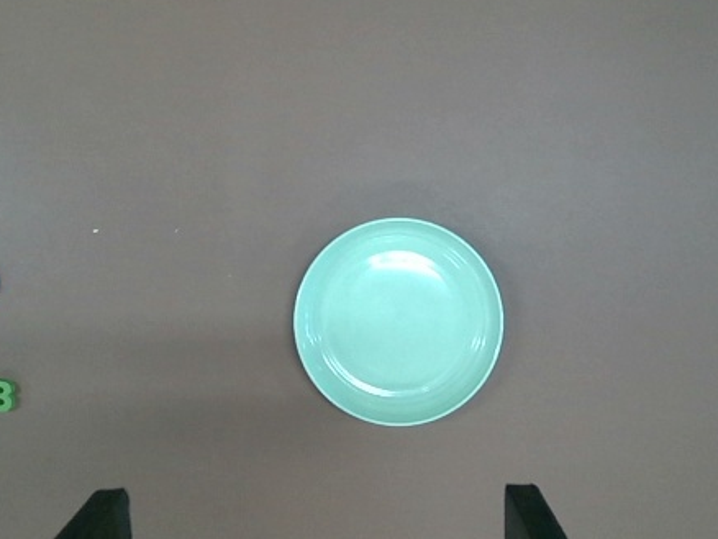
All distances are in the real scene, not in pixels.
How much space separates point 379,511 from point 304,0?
509 mm

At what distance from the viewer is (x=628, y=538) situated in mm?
619

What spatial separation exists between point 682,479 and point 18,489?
66.4 cm

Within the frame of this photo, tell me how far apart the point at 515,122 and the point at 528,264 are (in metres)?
0.139

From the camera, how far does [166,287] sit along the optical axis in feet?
2.068

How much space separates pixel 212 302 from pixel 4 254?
8.58 inches

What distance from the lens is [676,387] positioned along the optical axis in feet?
2.012

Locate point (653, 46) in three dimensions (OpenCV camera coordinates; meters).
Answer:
(0.283, -0.215, 0.604)

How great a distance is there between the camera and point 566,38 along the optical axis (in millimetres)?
608

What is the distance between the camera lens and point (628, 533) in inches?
24.37

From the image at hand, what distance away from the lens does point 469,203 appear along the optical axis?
2.021 feet

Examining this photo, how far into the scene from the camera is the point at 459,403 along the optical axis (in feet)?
1.971

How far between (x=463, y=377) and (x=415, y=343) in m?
0.056

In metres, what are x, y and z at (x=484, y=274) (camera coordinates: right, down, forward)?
(0.119, 0.005, 0.602)

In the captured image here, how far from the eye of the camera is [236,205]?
625mm

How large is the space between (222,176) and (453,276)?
24.6 cm

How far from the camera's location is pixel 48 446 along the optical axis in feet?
2.100

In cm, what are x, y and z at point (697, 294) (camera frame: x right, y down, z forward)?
(32.8, 2.4, 61.0)
